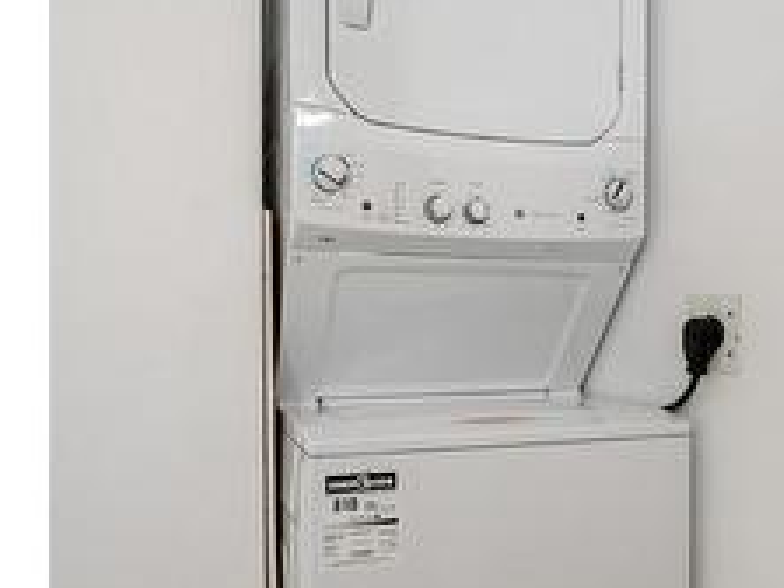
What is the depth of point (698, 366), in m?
1.391
